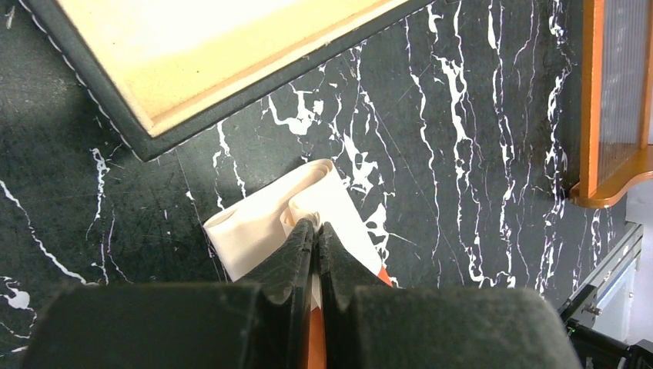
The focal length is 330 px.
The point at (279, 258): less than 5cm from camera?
No.
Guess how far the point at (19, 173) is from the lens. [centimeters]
11.4cm.
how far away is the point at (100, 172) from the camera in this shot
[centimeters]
12.7cm.
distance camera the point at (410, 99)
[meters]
0.214m.
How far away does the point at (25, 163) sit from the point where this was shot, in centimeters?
11.5cm.
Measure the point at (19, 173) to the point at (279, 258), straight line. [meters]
0.097m.
